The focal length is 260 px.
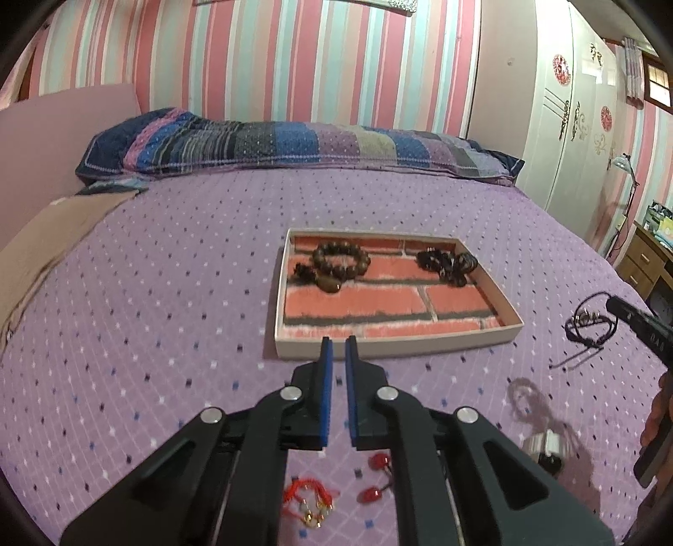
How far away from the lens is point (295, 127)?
1018mm

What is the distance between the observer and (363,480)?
0.557 ft

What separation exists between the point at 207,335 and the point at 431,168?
110.6cm

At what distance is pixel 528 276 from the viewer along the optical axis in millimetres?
461

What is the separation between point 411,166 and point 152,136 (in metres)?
1.182

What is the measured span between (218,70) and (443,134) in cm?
149.4

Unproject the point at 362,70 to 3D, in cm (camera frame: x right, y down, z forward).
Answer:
(16.1, -126.8, 122.7)

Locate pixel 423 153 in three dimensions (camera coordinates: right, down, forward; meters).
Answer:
(0.390, -0.547, 1.024)

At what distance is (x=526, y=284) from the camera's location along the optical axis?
0.436 metres

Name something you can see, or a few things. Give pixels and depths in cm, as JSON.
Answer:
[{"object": "shallow brick-lined tray", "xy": [290, 340], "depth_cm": 25.7}, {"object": "striped pillow", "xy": [294, 145], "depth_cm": 90.0}, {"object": "purple dotted bedspread", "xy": [168, 273], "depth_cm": 36.9}]

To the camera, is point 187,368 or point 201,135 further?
point 201,135

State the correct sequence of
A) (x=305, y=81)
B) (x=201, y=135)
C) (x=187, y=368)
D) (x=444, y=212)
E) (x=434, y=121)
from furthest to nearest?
(x=434, y=121) → (x=305, y=81) → (x=201, y=135) → (x=444, y=212) → (x=187, y=368)

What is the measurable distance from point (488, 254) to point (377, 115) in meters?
1.344

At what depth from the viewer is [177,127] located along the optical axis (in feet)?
3.151

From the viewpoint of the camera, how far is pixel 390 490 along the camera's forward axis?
0.528 feet

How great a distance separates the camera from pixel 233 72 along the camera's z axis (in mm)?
1104

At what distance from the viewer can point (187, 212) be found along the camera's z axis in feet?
1.817

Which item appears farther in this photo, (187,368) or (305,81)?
(305,81)
